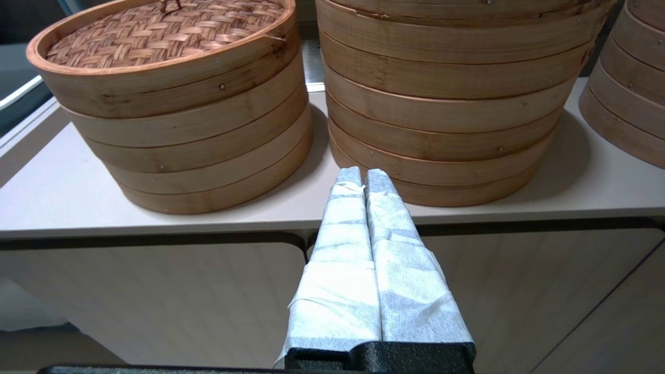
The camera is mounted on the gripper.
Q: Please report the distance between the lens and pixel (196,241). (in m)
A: approx. 0.387 meters
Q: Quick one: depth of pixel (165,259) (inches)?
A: approx. 16.1 inches
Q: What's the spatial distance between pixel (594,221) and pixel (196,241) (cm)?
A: approx. 43.5 centimeters
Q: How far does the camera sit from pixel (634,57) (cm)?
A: approx. 35.5 centimeters
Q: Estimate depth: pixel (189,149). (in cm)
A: approx. 31.1 centimeters
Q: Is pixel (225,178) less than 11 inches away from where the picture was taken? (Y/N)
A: N
